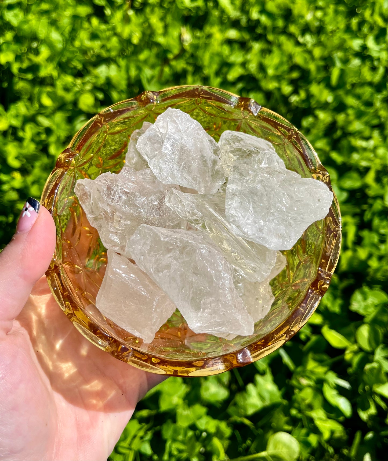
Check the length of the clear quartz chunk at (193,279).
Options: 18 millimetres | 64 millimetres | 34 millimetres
64 millimetres

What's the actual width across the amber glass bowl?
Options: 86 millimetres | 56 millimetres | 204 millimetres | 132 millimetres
132 millimetres

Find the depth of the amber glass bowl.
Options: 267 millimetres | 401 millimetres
267 millimetres

